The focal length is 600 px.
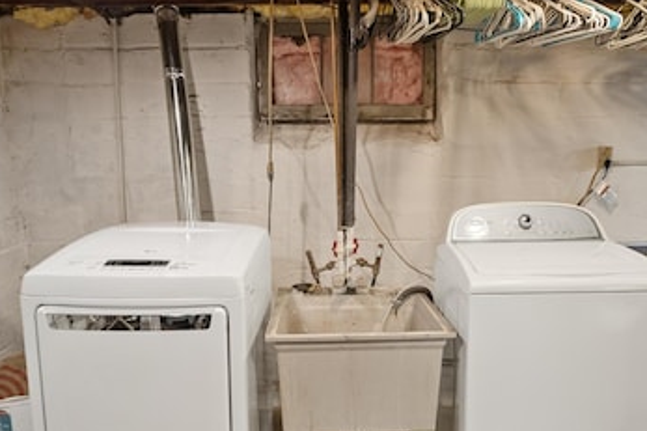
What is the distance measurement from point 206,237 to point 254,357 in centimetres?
48

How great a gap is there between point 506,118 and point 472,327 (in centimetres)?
136

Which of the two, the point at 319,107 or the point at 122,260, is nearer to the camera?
the point at 122,260

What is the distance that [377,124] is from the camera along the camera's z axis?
294 cm

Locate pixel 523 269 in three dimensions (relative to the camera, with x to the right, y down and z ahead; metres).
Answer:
(0.68, 0.19, 2.01)

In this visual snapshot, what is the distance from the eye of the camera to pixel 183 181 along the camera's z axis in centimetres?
266

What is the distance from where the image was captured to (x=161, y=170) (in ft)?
9.86

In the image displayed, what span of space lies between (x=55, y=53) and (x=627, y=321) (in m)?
2.75

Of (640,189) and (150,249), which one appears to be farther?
(640,189)

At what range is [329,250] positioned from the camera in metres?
3.00

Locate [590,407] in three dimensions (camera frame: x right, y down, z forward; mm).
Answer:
(894, 644, 1944)

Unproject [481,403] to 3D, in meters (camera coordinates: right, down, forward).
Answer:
(0.53, 0.63, 1.95)

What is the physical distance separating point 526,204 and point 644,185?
809 mm

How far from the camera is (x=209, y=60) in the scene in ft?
9.59

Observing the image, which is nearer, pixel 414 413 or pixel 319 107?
pixel 414 413

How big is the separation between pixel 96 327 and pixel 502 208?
1.66 meters

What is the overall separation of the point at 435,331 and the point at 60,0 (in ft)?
7.13

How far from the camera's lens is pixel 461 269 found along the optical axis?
80.9 inches

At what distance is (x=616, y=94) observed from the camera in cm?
287

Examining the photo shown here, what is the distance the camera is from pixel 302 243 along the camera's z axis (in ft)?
9.89

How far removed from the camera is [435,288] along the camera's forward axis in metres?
2.55
